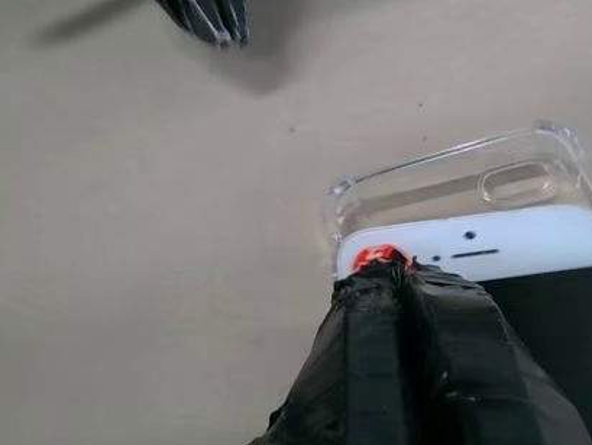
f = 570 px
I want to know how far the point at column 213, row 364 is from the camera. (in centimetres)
around 11.7 cm
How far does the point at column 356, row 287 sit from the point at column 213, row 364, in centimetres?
around 4.3 cm
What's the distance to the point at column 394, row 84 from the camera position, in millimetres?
around 151 mm
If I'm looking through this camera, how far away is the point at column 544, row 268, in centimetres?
around 10.8 cm
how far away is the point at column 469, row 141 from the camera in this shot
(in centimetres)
around 13.5 cm
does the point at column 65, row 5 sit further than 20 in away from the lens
no
